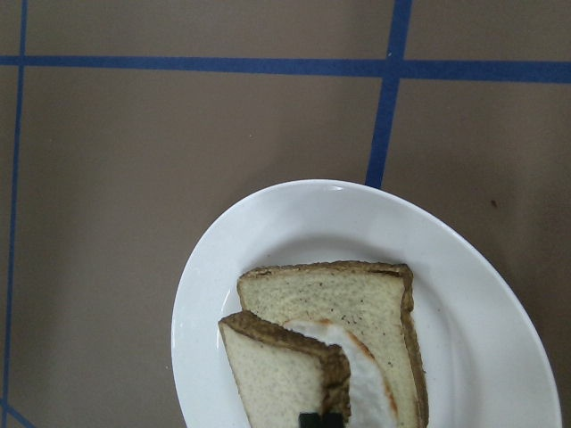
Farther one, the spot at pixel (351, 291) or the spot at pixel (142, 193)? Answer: spot at pixel (142, 193)
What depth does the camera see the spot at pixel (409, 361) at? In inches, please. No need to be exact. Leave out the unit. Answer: 9
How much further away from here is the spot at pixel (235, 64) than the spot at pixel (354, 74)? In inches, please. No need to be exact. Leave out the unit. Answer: 2
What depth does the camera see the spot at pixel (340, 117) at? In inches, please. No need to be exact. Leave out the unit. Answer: 10
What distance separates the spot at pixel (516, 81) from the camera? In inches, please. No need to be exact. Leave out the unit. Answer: 8
